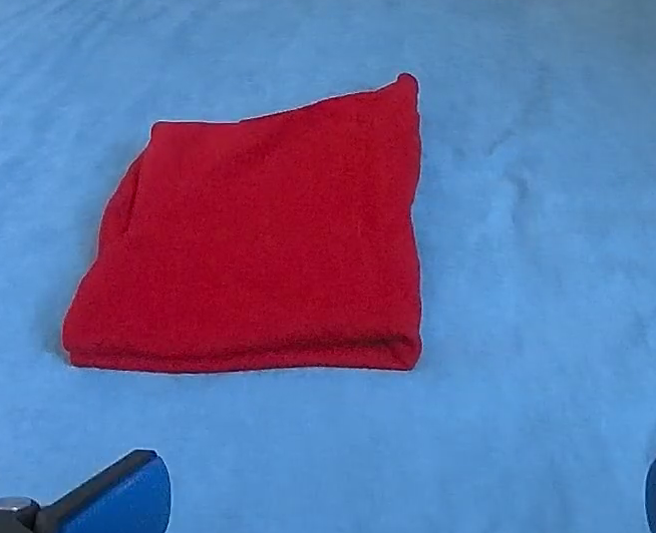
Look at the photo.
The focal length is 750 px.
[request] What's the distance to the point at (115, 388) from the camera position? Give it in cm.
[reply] 45.9 cm.
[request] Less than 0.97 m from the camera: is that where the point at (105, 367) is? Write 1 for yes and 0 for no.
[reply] 1
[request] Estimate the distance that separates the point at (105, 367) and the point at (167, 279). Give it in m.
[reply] 0.080 m.
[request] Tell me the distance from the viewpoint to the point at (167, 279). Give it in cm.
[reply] 51.8 cm.
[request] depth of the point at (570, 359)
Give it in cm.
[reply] 42.5 cm.
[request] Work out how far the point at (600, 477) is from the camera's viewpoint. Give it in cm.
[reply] 36.0 cm.
